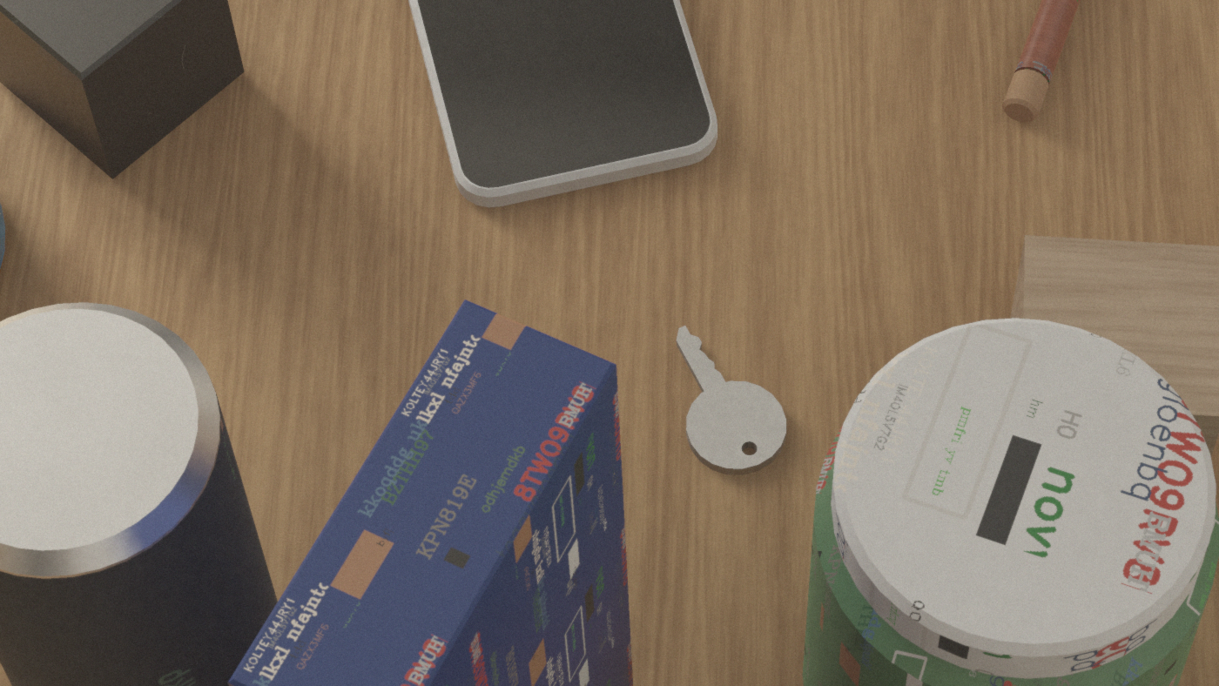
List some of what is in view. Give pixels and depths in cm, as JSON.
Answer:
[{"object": "key", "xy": [730, 417], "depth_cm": 75.1}]

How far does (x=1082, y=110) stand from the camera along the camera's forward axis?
2.622 feet

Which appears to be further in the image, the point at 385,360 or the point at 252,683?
the point at 385,360

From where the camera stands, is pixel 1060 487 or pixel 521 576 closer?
pixel 521 576

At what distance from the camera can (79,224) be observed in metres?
0.790

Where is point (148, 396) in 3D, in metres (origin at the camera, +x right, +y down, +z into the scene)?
(-0.098, 0.011, 0.622)

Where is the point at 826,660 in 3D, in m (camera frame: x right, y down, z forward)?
(0.049, 0.071, 0.660)

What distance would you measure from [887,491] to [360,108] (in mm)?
246

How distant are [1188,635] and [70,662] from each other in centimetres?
24.3

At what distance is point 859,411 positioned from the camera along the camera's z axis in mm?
629

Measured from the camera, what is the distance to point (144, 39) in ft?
2.512

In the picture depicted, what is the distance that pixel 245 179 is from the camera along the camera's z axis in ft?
2.610

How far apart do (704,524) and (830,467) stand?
101mm

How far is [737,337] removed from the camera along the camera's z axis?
76.6cm

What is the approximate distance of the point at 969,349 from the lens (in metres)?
0.636

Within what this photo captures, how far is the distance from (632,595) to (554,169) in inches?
4.87

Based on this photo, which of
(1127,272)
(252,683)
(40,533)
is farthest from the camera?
(1127,272)

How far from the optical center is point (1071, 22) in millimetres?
807
